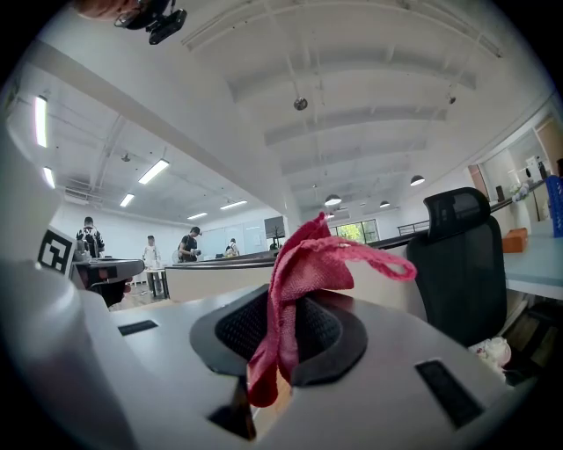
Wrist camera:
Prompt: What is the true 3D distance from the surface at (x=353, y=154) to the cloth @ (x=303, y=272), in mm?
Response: About 4562 mm

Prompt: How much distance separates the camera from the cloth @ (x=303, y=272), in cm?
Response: About 9.1 cm

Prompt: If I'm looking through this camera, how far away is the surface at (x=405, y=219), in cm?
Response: About 427.0 cm

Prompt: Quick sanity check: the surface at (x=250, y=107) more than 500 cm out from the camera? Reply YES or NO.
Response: NO

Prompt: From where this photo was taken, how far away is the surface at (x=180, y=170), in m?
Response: About 2.956 m

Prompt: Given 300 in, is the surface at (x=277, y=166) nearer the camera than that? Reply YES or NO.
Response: YES

